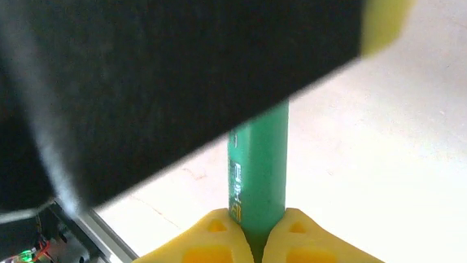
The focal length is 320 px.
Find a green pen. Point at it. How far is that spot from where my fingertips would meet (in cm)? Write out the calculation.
Where the fingertips would meet: pixel (260, 230), depth ≈ 9.4 cm
Green pen: pixel (259, 166), depth ≈ 7.9 cm
Ahead = object depth − fingertip depth = 7.9 − 9.4 = -1.5 cm
Right of the fingertips ≈ 0.0 cm
Down from the fingertips ≈ -2.1 cm
Straight-line distance = √(ahead² + right² + down²) = √((-1.5)² + 0.0² + (-2.1)²) = 2.6 cm
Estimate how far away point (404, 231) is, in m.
0.178
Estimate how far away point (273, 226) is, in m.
0.083
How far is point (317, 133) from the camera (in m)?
0.197
